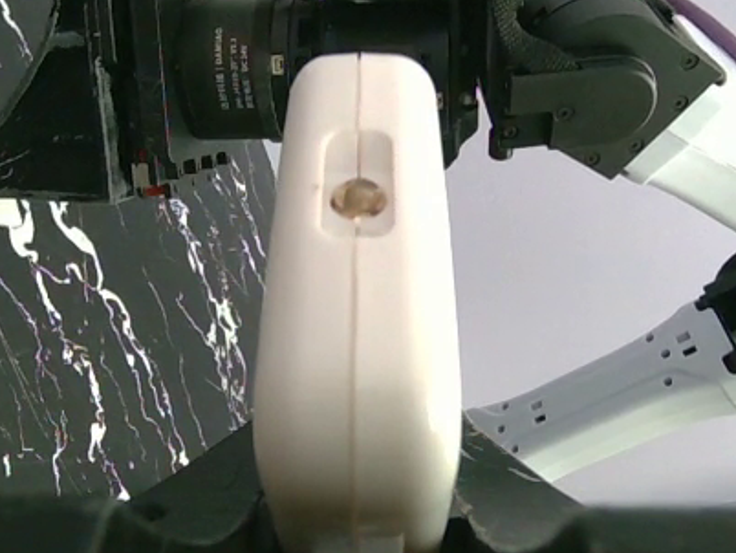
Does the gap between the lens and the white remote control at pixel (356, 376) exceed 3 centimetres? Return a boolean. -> true
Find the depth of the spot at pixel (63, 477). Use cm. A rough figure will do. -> Roughly 32 centimetres.
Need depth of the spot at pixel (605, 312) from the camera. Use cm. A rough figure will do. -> It's 79 centimetres away.
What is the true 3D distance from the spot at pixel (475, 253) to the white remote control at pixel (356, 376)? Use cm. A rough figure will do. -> It's about 76 centimetres.
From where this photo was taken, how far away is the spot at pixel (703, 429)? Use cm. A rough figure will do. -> That's 82 centimetres.
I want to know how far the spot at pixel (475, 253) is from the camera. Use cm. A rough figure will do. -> Roughly 81 centimetres.
